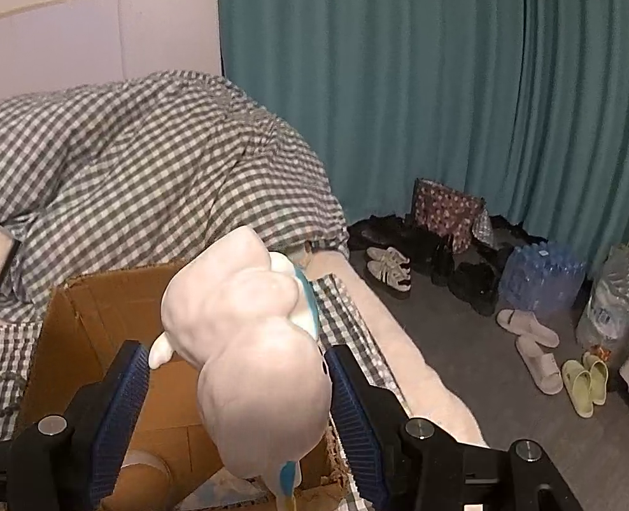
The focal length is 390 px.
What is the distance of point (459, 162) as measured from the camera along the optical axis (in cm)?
191.6

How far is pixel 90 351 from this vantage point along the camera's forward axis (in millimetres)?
397

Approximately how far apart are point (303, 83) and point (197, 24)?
46.6cm

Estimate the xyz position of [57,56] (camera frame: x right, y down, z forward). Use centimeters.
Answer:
(-81.7, -67.1, 97.3)

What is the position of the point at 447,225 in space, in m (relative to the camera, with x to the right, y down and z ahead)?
(0.646, -0.138, 1.816)

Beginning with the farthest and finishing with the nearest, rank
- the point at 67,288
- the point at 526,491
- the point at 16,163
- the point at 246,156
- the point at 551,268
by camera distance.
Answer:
the point at 551,268, the point at 246,156, the point at 16,163, the point at 67,288, the point at 526,491

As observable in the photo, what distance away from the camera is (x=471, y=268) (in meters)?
1.666

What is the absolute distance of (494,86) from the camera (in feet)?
5.614

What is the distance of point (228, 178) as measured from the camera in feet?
1.838

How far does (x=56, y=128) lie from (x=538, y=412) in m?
1.460

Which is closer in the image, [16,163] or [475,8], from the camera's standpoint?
[16,163]

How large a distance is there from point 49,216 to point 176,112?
253 millimetres

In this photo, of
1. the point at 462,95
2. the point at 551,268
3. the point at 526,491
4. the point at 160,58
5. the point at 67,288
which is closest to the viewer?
the point at 526,491

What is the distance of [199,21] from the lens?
1107 millimetres

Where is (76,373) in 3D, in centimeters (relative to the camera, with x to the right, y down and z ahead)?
(-24.1, 12.7, 34.0)

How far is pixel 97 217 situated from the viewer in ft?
1.545

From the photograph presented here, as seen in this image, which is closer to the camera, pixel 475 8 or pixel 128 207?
pixel 128 207

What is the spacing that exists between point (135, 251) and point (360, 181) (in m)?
1.395

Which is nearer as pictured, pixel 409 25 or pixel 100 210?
pixel 100 210

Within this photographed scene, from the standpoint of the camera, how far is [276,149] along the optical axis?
658 millimetres

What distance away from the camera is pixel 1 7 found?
2.604ft

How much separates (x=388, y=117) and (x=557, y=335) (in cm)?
116.4

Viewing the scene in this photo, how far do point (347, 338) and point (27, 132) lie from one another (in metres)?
0.538
